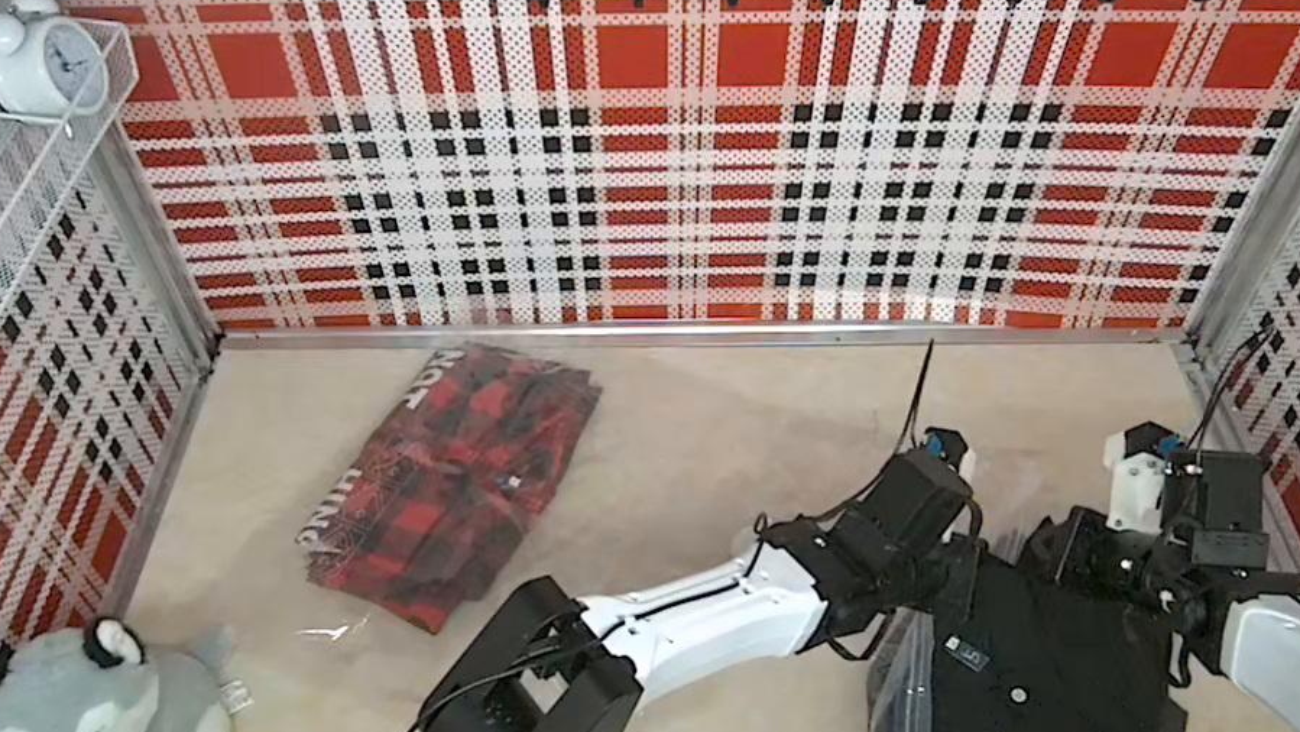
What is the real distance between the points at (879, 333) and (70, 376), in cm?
89.6
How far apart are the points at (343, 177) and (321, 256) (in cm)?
11.7
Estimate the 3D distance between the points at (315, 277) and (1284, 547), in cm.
110.1
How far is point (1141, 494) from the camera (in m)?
0.839
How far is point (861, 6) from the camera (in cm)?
97.8
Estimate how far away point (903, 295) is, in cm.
127.4
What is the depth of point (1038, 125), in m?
1.084
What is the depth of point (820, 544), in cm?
72.7
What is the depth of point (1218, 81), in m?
1.031
